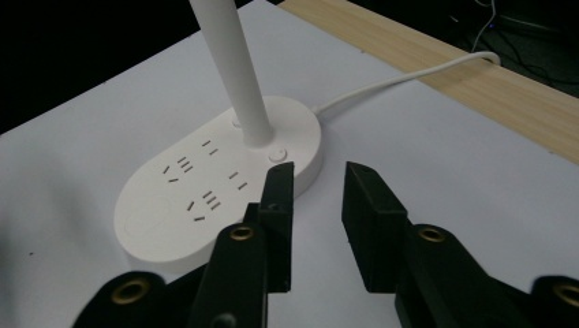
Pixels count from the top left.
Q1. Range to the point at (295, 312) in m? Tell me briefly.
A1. 0.195 meters.

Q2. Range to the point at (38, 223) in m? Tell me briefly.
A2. 0.271 meters.

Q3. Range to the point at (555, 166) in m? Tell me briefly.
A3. 0.225 meters.

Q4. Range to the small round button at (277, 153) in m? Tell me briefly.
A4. 0.232 meters.

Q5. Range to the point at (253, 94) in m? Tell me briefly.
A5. 0.202 meters.

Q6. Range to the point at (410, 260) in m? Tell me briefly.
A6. 0.068 meters.

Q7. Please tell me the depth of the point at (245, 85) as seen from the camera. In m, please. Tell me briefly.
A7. Maybe 0.193 meters.

